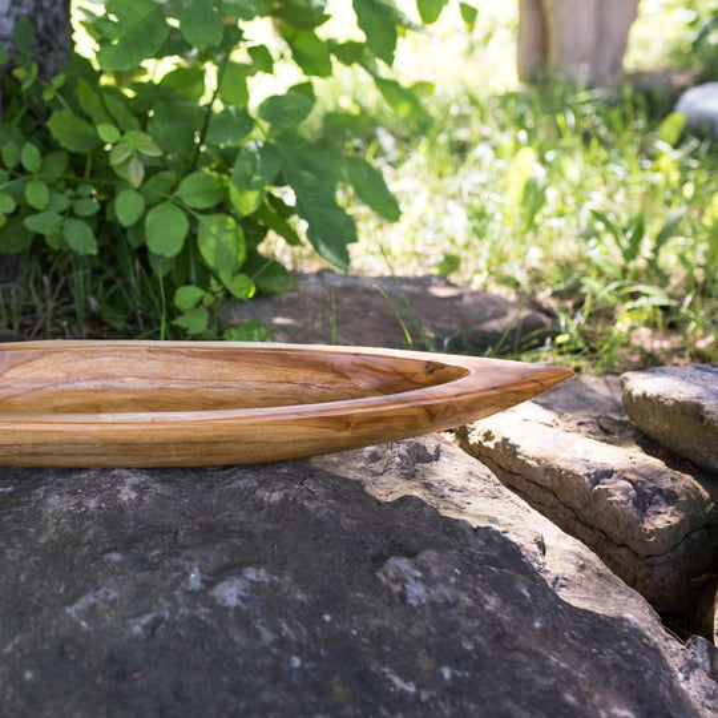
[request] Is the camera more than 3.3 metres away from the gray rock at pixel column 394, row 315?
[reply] No.
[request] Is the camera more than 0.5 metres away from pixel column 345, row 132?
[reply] Yes.
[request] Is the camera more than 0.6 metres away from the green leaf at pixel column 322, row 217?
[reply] Yes.
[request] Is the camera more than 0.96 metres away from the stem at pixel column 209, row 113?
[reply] Yes.
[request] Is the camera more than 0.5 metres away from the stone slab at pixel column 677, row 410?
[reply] Yes.
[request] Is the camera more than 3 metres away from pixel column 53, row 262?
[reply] No.
